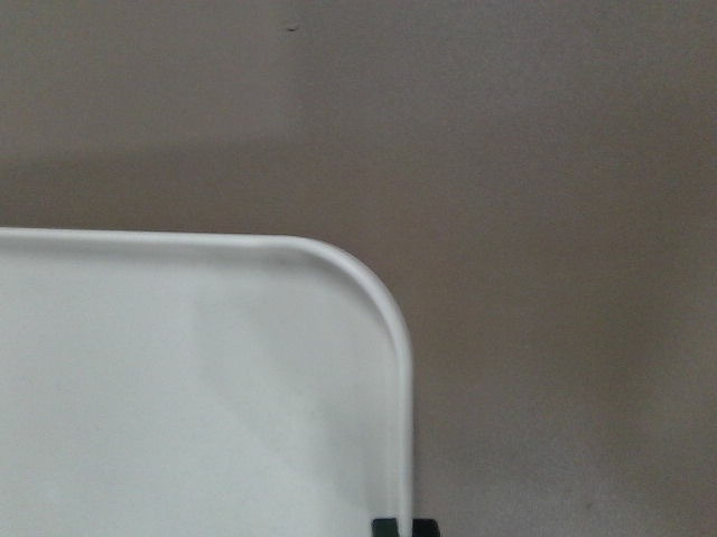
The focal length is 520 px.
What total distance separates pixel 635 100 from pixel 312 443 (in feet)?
0.595

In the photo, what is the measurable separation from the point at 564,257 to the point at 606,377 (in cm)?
5.1

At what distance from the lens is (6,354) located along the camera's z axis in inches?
9.05

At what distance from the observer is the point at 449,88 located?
20.1 cm

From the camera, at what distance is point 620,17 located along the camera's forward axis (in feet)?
0.605

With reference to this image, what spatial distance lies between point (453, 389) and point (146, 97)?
0.186m

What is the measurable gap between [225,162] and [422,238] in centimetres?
9.2

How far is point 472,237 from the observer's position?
0.208 meters

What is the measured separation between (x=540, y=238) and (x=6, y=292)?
0.235m

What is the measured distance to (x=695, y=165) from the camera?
0.614 feet

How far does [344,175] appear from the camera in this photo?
0.216m

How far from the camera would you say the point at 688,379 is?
0.657ft

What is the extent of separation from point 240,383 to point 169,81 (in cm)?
13.5

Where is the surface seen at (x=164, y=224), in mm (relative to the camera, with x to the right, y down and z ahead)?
(-90, -20, 238)

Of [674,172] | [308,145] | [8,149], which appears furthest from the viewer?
[8,149]

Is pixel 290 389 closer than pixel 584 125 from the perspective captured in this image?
No

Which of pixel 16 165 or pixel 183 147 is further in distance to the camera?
pixel 16 165

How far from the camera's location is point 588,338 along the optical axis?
0.672 feet

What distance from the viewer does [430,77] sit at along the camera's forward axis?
202mm

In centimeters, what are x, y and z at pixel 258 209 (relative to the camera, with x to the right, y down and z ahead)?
(-4.5, -2.5, 22.7)

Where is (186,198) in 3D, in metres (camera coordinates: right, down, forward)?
(-0.078, -0.031, 0.234)

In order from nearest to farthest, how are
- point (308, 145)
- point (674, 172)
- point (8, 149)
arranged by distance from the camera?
point (674, 172)
point (308, 145)
point (8, 149)
